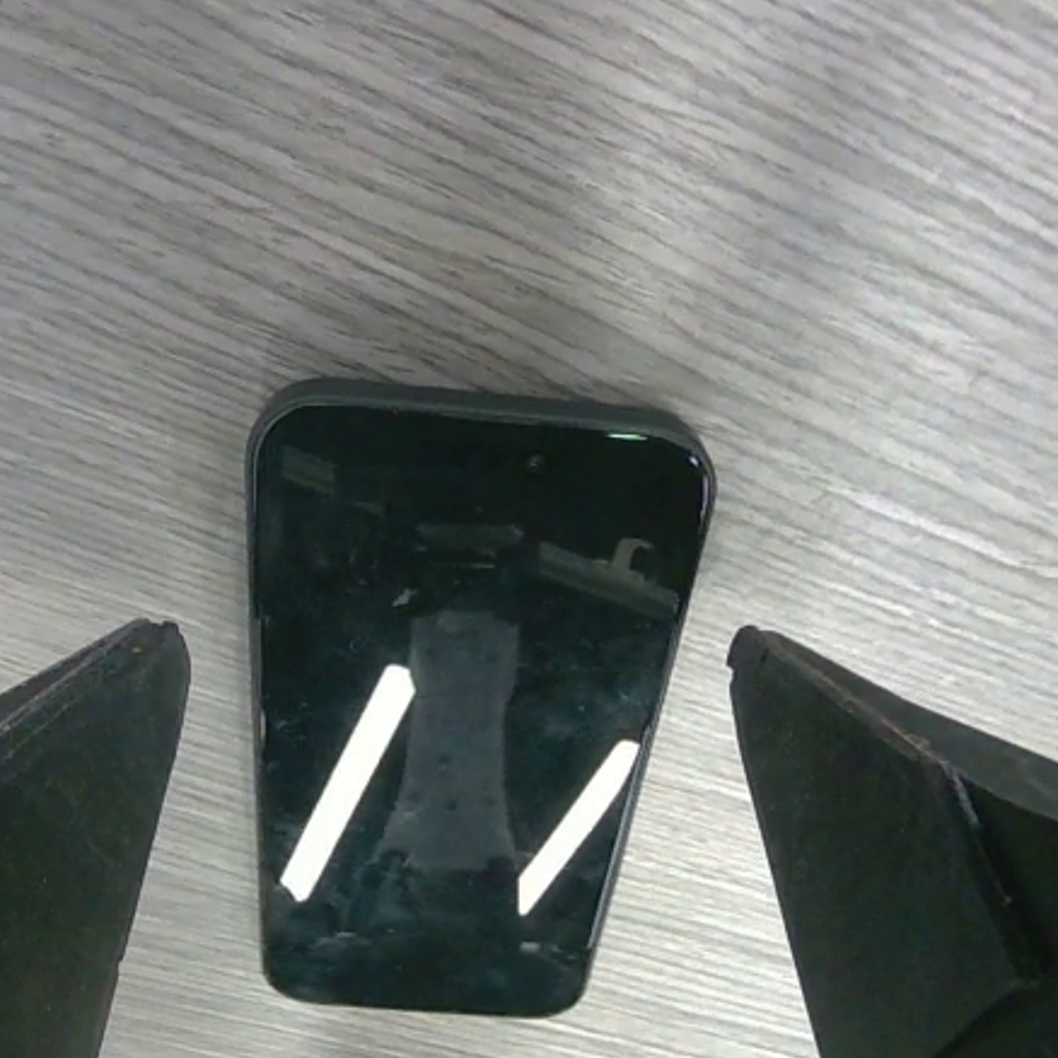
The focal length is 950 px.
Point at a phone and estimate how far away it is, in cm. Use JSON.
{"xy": [472, 559], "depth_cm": 14.9}
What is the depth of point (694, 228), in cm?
13.4
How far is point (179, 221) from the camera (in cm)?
13.3
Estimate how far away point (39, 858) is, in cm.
9.8
